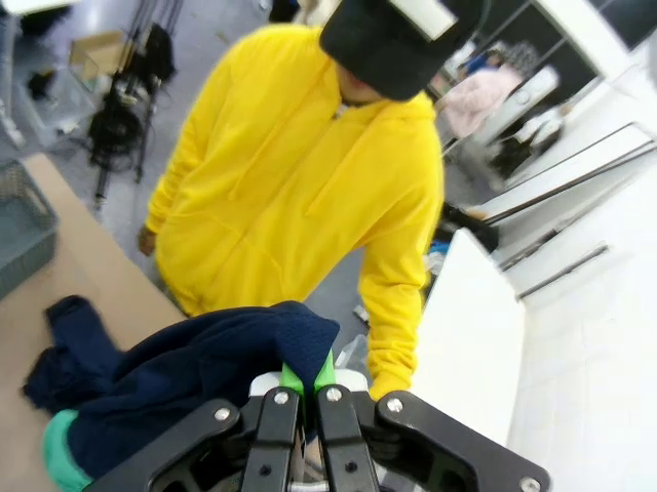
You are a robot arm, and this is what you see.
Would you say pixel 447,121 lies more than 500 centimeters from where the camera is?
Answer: no
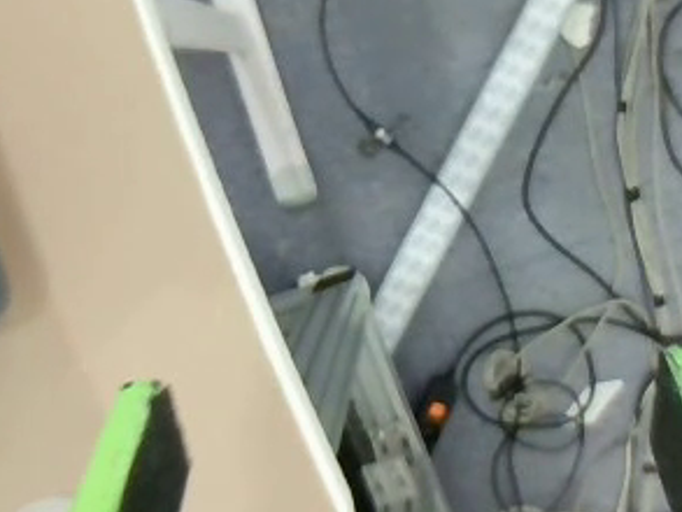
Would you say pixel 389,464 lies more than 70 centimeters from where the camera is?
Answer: yes
